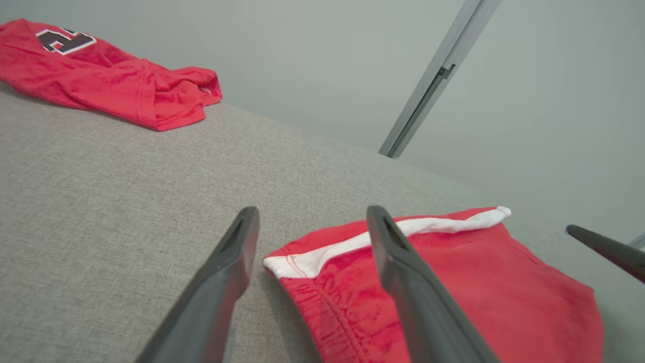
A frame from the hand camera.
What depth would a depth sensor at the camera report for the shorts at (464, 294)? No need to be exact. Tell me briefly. 0.20m from the camera.
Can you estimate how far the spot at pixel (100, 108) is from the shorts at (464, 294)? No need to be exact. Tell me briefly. approx 0.35m
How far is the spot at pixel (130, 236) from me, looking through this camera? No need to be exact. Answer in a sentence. The spot at pixel (130, 236) sits about 0.17m away.
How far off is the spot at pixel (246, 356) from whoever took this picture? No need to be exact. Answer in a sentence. Its depth is about 0.14m.
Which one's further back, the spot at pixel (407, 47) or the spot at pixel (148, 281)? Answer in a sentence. The spot at pixel (407, 47) is further.
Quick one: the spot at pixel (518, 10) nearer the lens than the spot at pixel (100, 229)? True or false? false
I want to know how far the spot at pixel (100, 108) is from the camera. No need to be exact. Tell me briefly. 0.24m from the camera.
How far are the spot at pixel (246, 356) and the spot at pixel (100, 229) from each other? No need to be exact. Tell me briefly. Roughly 0.12m.
